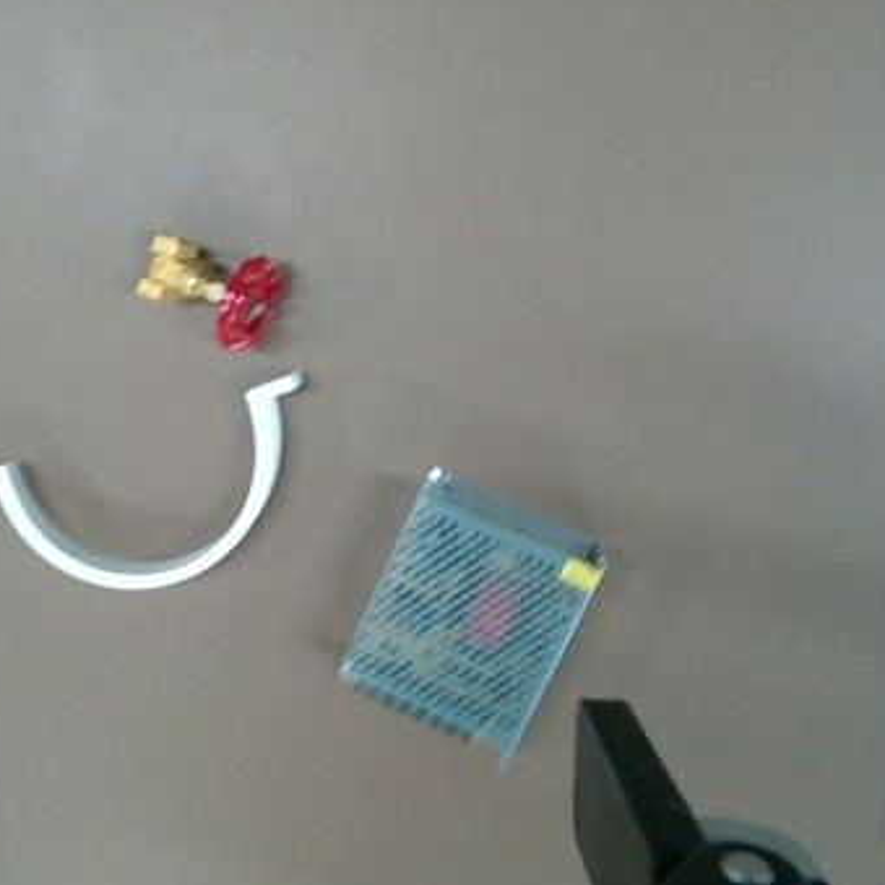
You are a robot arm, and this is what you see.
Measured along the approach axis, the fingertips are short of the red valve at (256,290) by 35.7 centimeters.
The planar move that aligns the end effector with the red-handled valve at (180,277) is 7.5 centimeters to the left and 8.0 centimeters up.
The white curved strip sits 42.5 centimeters from the gripper's fingertips.
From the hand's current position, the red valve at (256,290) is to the left.
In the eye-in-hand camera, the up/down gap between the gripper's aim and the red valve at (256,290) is 7.3 centimeters up.
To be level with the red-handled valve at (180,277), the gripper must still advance 37.8 centimeters.
